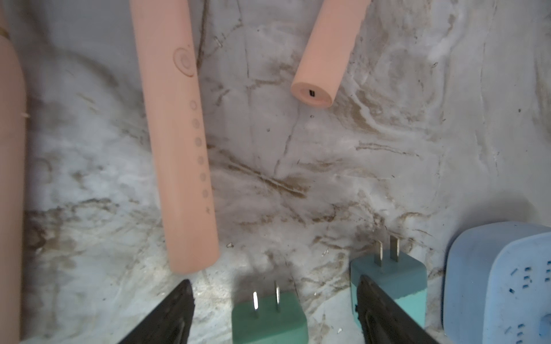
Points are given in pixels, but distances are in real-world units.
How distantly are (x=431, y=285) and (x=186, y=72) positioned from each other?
0.220m

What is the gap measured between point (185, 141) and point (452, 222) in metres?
0.202

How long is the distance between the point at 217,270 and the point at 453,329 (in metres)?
0.186

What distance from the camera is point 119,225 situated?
3.96 inches

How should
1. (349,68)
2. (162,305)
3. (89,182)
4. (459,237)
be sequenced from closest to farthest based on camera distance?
(162,305)
(89,182)
(349,68)
(459,237)

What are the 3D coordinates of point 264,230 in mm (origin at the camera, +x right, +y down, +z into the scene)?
(-5, 30, 119)

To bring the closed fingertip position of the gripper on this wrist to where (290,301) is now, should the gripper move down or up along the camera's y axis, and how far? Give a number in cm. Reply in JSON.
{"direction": "down", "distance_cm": 1.8}

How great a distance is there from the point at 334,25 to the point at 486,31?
0.141m

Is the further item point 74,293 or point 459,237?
point 459,237

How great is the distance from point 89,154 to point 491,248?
0.828 feet

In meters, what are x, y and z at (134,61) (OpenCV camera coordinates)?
(-0.068, -0.054, 0.095)

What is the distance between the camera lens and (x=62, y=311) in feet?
0.323

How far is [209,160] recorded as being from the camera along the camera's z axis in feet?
0.353

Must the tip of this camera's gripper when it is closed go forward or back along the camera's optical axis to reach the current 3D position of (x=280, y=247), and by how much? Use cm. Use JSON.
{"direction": "forward", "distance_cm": 2.7}

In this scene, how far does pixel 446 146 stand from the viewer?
147mm

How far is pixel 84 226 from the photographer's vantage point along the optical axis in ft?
0.319

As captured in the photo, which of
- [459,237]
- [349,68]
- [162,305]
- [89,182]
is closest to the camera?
[162,305]

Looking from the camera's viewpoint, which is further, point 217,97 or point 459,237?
point 459,237

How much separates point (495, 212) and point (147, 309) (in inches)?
10.68

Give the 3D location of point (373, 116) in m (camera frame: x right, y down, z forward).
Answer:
(0.068, -0.039, 0.129)

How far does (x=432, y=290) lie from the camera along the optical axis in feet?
0.514

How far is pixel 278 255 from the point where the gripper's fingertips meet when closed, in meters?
0.028

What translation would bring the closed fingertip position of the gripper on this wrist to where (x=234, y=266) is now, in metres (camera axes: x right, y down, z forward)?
(-0.023, -0.001, 0.022)

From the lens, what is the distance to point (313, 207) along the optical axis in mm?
126

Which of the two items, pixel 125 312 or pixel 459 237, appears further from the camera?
pixel 459 237

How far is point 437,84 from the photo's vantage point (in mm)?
139

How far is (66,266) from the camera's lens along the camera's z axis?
9.7 centimetres
